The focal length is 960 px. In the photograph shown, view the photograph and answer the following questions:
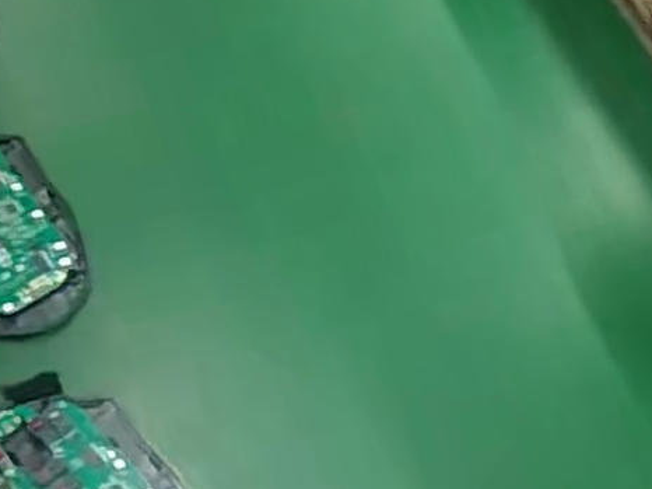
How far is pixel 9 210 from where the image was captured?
437 mm

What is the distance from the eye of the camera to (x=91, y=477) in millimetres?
375

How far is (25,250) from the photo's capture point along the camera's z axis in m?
0.43

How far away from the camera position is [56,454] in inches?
14.95

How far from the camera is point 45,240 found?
16.95 inches

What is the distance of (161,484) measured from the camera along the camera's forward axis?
1.252 feet

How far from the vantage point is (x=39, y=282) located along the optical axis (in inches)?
16.48

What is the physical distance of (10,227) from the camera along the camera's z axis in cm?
43.2

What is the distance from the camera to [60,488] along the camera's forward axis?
37.2 cm

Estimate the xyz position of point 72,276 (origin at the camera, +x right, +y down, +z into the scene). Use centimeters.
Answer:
(-11.4, 1.5, 42.6)

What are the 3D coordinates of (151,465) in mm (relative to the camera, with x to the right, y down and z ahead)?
(-72, 91, 386)

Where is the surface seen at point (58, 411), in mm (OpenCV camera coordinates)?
(-111, 69, 388)
